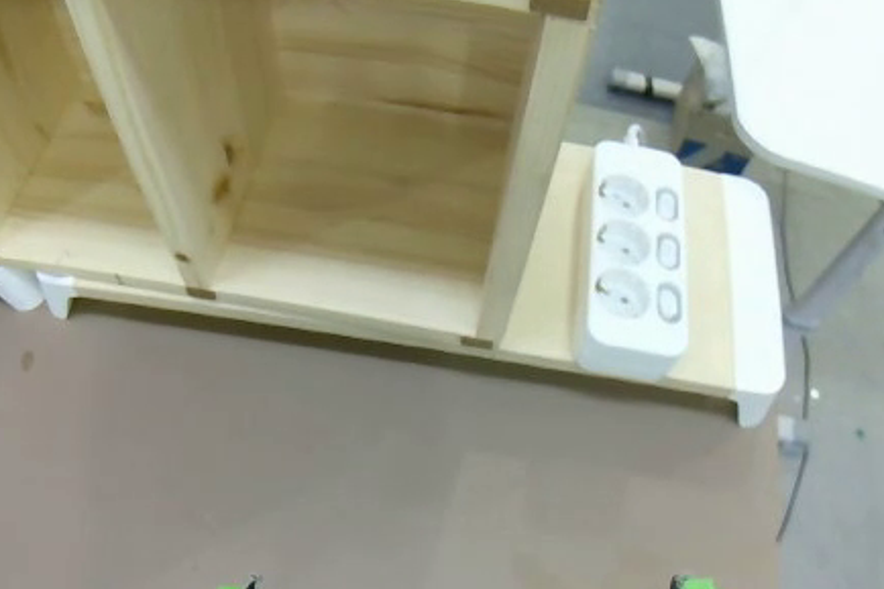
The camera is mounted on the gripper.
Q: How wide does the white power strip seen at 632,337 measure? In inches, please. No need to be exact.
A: 3 in.
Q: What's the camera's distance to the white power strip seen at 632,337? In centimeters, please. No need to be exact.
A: 46 cm.
